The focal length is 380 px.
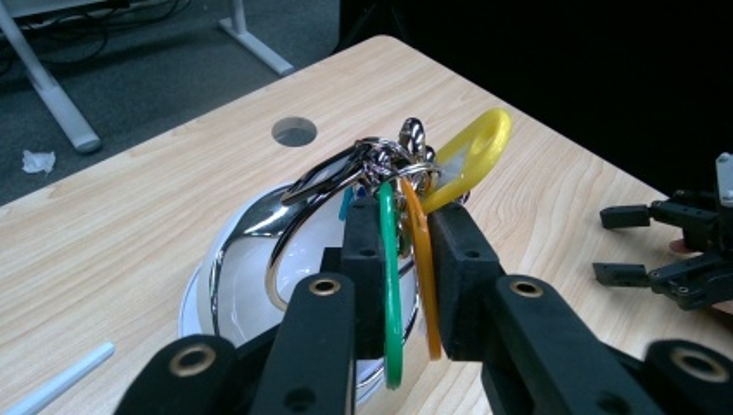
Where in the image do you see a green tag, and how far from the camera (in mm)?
[391,286], 83 mm

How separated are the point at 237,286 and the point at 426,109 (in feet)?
1.14

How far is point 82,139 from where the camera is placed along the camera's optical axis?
1.15m

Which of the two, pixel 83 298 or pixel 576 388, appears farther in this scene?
pixel 83 298

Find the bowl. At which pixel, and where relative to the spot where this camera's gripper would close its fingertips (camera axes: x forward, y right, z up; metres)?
[237,251], offset (0.087, -0.079, -0.016)

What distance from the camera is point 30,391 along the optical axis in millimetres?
243

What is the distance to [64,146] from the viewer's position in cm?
118.8

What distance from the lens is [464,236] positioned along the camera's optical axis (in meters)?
0.09

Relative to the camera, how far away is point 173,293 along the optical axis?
0.29m

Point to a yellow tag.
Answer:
[471, 156]

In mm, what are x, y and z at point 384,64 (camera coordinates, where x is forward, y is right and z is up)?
(517, 25, 197)

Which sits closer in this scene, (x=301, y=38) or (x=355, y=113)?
(x=355, y=113)

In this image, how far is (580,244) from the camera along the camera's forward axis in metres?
0.37

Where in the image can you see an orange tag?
(420,277)

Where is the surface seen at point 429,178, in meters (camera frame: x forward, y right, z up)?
(0.112, 0.019, 0.009)

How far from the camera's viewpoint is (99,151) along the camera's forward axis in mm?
1198

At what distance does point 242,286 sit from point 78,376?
76mm

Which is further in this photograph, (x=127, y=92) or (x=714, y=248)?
(x=127, y=92)

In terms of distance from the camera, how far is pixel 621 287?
1.134 ft

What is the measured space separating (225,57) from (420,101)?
54.44 inches

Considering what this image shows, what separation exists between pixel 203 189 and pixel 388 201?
30.2 cm
